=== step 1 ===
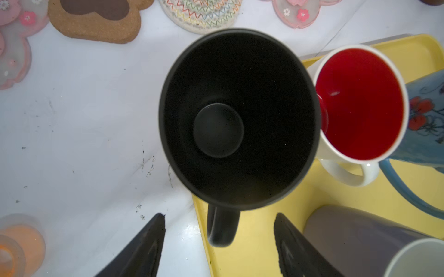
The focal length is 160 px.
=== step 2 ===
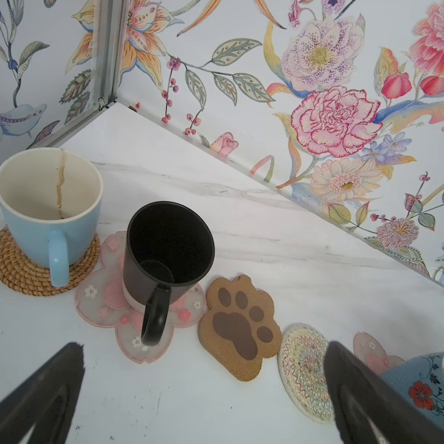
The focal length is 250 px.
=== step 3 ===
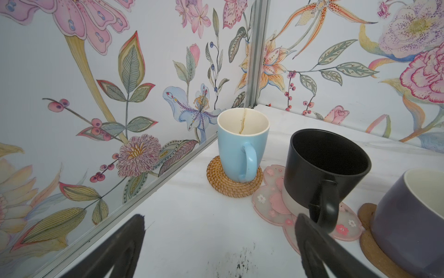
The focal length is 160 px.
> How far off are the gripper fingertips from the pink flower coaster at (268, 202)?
0.186 m
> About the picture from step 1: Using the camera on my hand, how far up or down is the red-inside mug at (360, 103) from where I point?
0.047 m up
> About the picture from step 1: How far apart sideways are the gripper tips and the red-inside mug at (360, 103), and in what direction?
0.133 m right
